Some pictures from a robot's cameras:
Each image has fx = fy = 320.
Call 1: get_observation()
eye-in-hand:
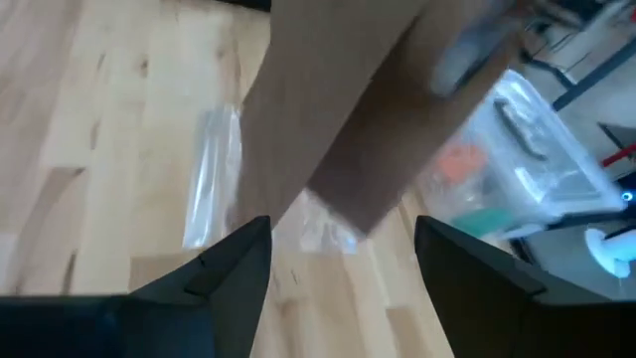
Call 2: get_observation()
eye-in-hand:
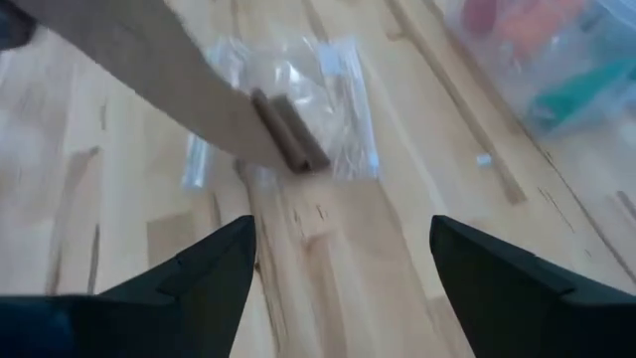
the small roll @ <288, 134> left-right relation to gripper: Left
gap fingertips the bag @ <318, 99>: 279 mm
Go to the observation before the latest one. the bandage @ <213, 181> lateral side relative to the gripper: Left
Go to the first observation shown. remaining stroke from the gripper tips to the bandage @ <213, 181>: 265 mm
